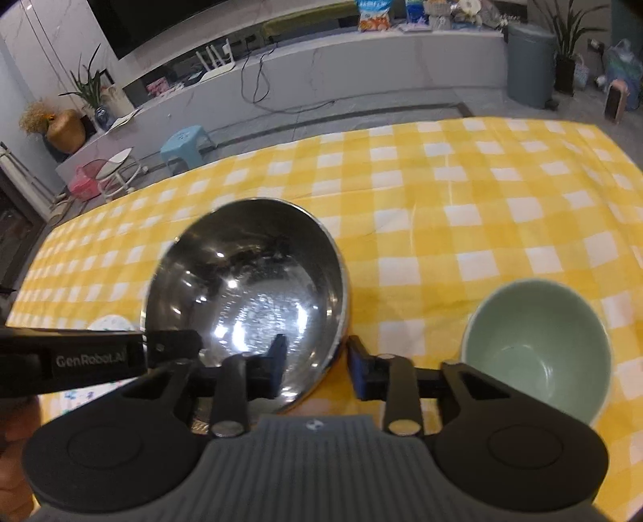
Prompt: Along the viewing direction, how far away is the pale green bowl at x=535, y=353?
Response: 15.2 cm

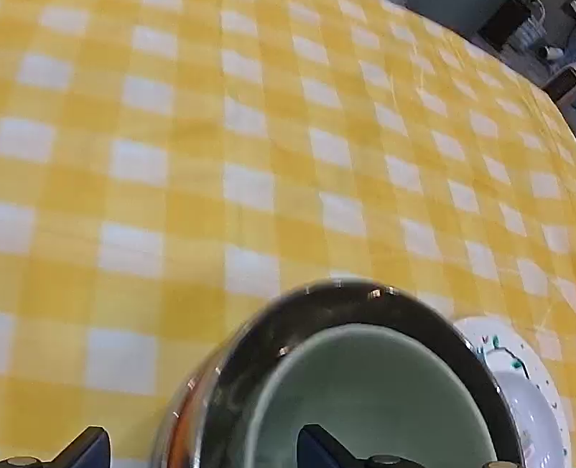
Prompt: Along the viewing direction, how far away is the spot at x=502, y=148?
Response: 50.7 cm

